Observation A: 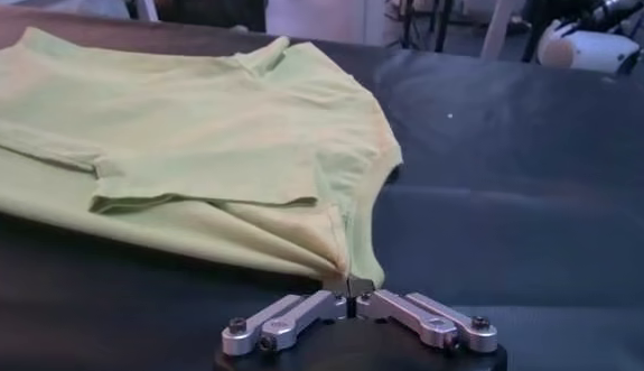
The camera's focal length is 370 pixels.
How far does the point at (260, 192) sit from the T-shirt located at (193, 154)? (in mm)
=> 81 mm
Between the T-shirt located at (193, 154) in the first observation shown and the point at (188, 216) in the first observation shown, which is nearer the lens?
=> the point at (188, 216) in the first observation shown
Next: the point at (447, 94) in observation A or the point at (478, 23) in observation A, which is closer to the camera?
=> the point at (447, 94) in observation A
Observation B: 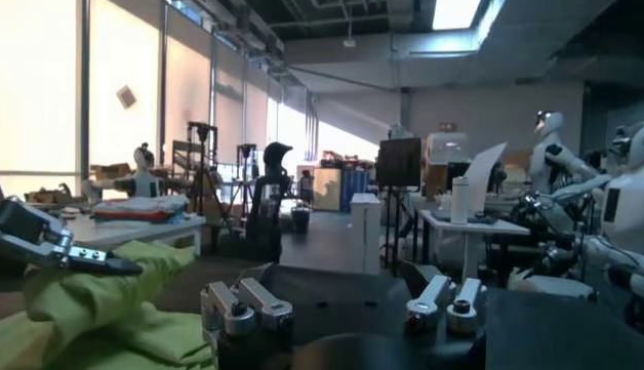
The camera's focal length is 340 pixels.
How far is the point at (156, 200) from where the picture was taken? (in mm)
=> 1301 mm
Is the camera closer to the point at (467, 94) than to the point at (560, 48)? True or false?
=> false
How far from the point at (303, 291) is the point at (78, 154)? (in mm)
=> 4273 mm
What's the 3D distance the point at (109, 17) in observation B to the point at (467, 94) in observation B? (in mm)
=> 6692 mm
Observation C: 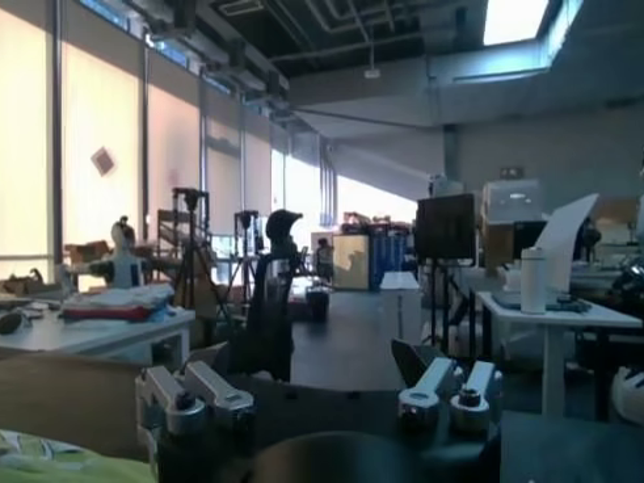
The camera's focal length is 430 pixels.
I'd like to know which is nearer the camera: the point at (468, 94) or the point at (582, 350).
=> the point at (582, 350)
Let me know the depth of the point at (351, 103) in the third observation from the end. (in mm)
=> 402 mm
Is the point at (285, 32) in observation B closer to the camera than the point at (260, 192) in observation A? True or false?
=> false
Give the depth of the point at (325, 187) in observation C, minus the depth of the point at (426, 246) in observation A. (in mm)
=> 7268 mm
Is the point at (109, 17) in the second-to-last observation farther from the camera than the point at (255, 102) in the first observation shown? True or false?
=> true
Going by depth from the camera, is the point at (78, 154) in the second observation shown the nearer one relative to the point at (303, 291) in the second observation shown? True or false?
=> false
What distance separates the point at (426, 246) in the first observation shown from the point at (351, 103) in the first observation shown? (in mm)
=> 195 mm
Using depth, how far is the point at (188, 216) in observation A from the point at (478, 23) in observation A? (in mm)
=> 3573 mm
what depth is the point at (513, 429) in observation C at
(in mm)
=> 553 mm
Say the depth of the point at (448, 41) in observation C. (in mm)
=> 5839 mm
